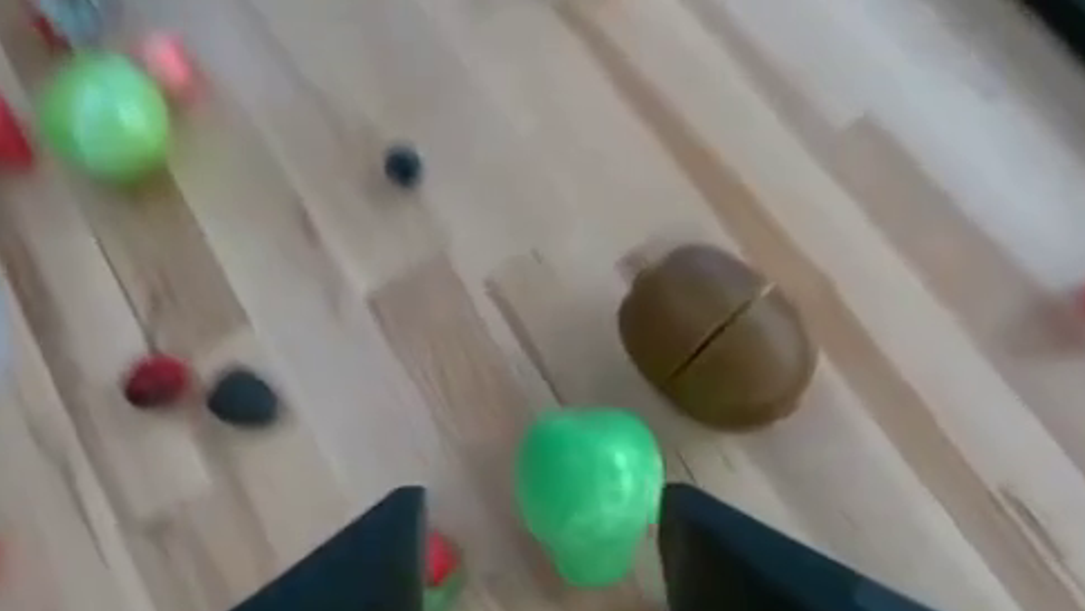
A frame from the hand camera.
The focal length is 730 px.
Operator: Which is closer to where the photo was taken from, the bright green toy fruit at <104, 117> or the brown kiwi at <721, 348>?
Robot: the brown kiwi
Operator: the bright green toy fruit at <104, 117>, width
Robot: 5.0 centimeters
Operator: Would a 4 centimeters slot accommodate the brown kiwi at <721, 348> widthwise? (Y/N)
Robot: N
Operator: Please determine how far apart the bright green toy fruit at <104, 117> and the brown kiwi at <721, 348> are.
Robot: 25.2 centimeters
